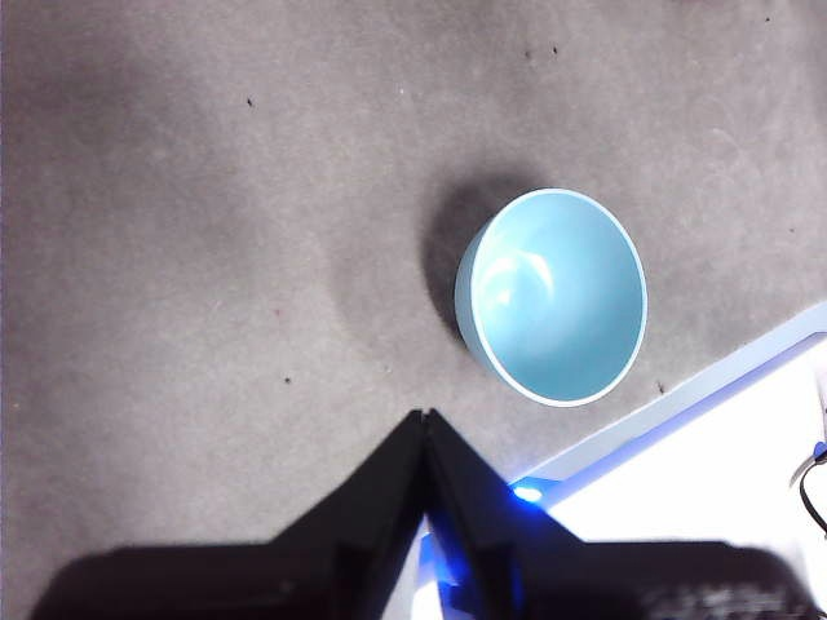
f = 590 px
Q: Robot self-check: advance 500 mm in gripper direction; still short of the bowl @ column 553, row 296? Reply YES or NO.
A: NO.
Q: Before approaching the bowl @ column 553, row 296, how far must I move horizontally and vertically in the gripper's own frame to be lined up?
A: Go 3.3 in to the right and 2.1 in down.
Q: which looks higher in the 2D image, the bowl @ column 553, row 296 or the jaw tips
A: The bowl @ column 553, row 296 is higher in the 2D image.
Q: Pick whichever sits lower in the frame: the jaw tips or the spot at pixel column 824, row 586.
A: The spot at pixel column 824, row 586 is lower in the frame.
